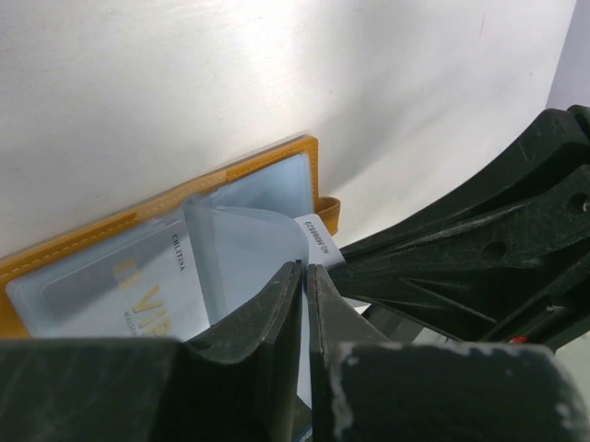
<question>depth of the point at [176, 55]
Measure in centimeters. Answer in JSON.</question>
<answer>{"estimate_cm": 14.7}</answer>
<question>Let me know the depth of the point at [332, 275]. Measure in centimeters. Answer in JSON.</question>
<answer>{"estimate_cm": 18.9}</answer>
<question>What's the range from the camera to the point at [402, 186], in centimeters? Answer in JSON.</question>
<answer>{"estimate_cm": 32.2}</answer>
